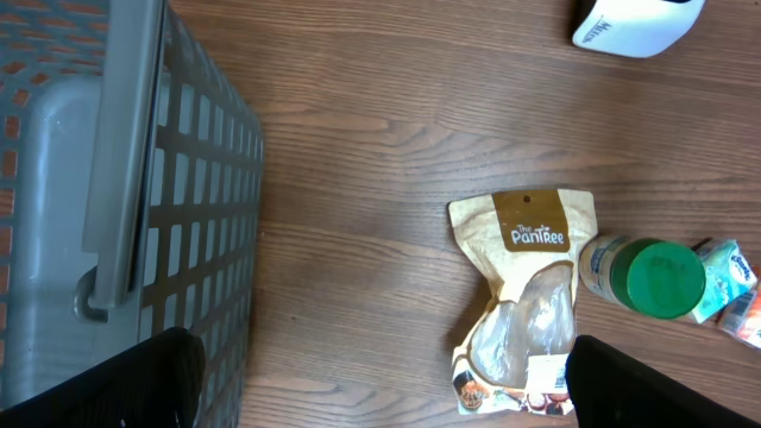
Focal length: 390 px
Estimate the sideways and vertical offset of the grey basket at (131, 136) from the gripper's line of sight. Give it in cm. A rough figure will do. left by 9 cm, then up by 4 cm
Give me the fingertip distance to the green cap. Give it in cm. A rough figure will do. 32 cm
By how much should the gripper move forward to bring its tips level with the grey basket (cm)? A rough figure will do. 6 cm
